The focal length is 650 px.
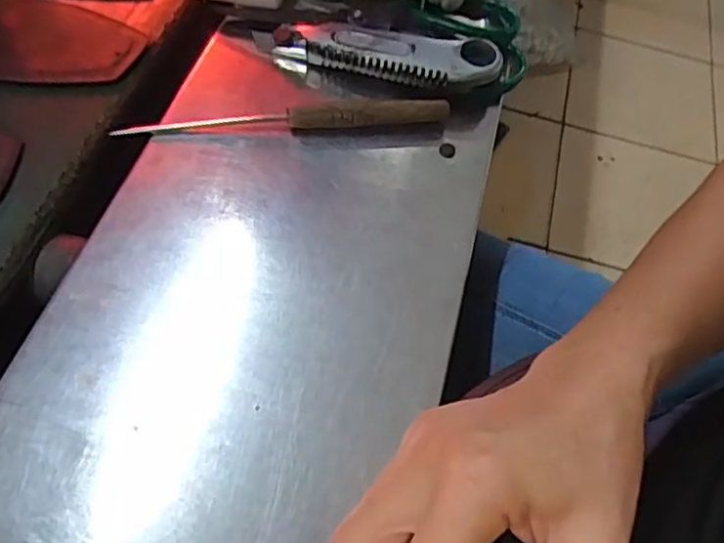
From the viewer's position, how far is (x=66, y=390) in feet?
1.00

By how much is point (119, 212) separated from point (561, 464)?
26.7 cm

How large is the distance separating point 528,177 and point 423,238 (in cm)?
113.4

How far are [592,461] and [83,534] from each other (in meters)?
0.20

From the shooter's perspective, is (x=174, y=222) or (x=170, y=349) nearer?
(x=170, y=349)

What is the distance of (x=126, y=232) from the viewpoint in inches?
13.91

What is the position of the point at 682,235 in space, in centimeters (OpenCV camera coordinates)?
(16.4, -1.8, 32.2)

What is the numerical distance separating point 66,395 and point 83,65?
9.57 inches

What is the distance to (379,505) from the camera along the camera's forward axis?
22.8cm

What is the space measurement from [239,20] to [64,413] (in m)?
0.28

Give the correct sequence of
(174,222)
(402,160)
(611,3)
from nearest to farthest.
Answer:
(174,222) → (402,160) → (611,3)

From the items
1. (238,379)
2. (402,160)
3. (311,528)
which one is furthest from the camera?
(402,160)

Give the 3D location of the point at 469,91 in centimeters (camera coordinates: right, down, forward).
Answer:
(7.1, -11.8, 42.1)

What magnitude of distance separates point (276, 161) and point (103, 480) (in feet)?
0.64

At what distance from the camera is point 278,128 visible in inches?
15.71

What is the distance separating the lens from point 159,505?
28.0 centimetres

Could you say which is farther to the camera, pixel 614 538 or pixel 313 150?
pixel 313 150

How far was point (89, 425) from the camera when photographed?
0.30 metres

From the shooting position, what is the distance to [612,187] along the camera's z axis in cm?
155.4

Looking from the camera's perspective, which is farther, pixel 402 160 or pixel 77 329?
pixel 402 160

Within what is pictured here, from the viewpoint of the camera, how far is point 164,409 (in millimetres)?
301

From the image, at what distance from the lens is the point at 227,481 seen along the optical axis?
0.940 ft

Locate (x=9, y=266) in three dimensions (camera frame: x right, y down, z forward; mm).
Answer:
(-185, -3, 356)
